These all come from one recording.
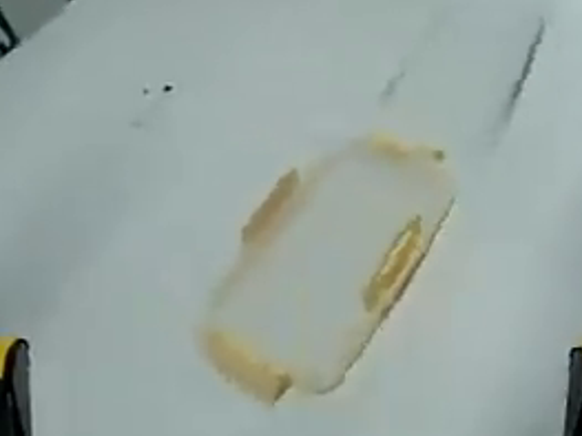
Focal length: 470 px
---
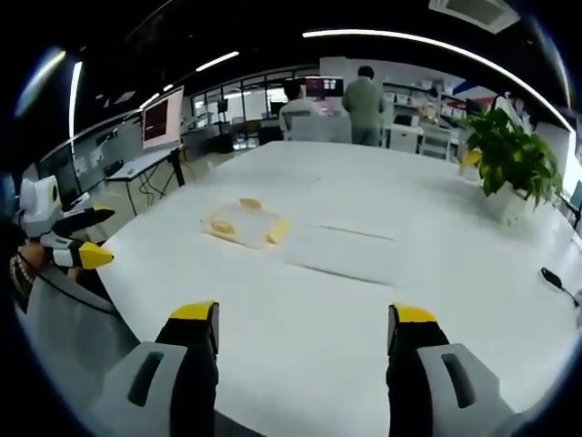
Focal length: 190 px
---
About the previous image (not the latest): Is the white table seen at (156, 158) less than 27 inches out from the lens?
Yes.
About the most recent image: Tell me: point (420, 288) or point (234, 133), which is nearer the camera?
Point (420, 288).
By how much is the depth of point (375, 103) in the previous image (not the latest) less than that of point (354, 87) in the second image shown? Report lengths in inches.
66.3 inches.
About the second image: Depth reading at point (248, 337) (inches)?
7.5 inches.
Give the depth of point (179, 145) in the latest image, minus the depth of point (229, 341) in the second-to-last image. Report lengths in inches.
11.7 inches.
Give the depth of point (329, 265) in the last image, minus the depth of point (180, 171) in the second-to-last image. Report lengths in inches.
-4.6 inches.
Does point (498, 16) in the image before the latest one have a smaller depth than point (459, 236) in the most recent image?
No.
